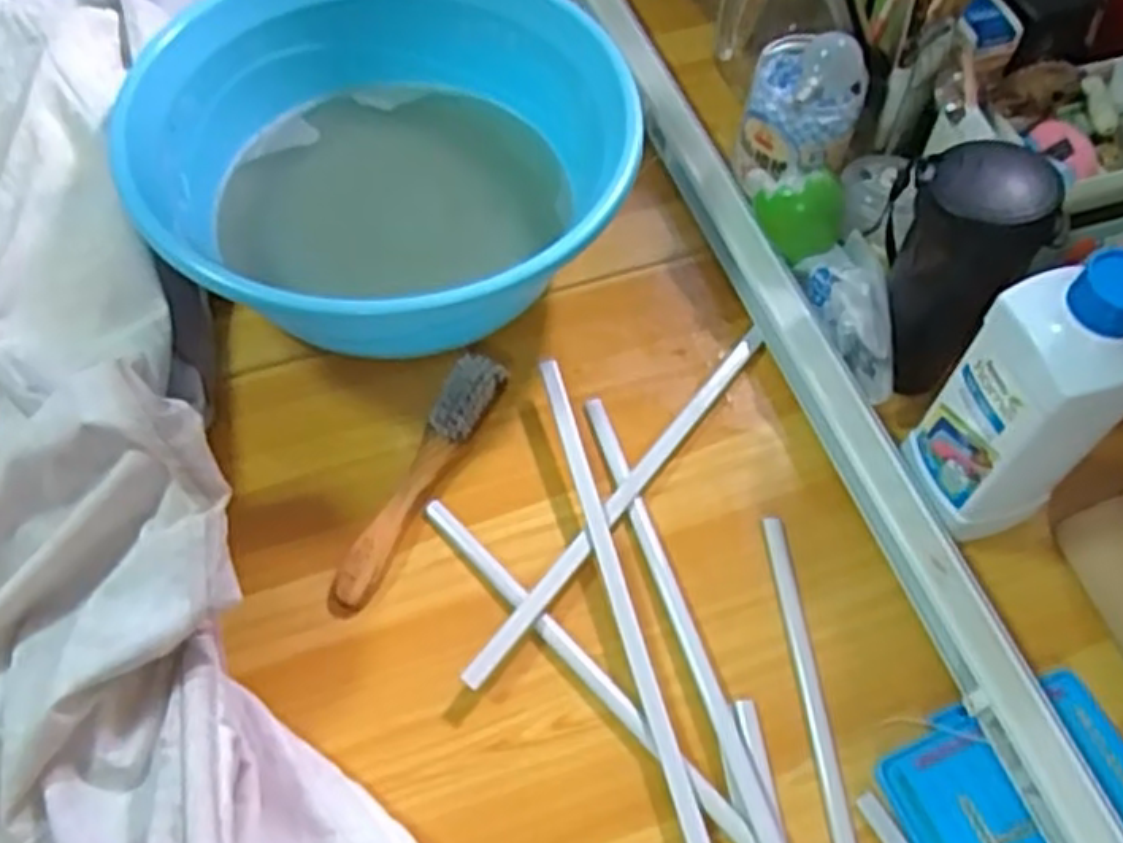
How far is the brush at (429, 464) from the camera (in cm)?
69.0
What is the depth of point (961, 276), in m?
0.664
